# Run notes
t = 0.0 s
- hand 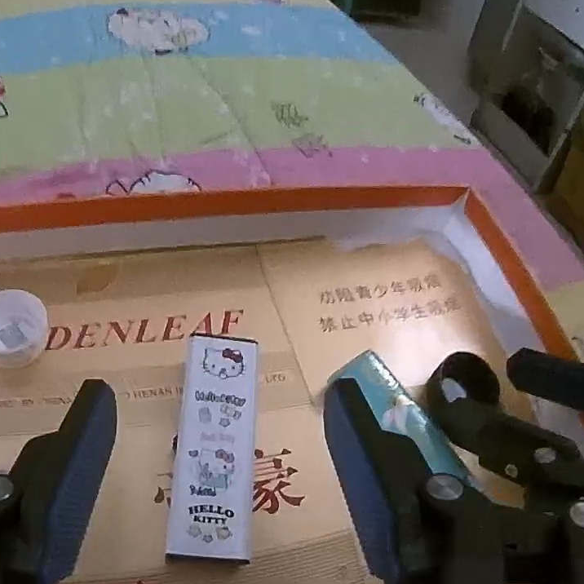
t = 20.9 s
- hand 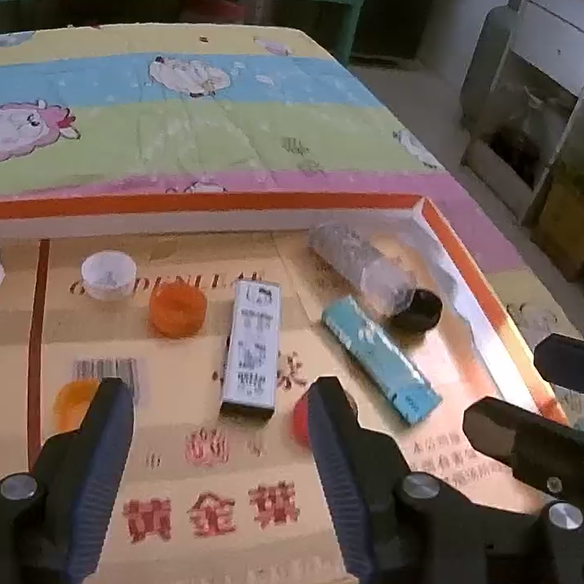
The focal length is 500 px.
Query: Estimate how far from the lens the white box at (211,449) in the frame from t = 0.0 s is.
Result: 14.9 cm
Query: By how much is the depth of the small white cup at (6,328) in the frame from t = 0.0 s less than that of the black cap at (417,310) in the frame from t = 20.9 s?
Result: 10.5 cm
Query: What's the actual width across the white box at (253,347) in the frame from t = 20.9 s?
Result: 2.6 cm
